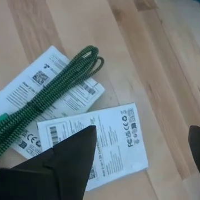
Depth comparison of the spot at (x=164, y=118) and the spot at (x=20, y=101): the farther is the spot at (x=164, y=118).
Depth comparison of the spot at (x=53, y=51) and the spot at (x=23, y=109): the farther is the spot at (x=53, y=51).
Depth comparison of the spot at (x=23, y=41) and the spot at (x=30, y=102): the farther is the spot at (x=23, y=41).
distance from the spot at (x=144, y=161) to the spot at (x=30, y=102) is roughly fifteen centimetres
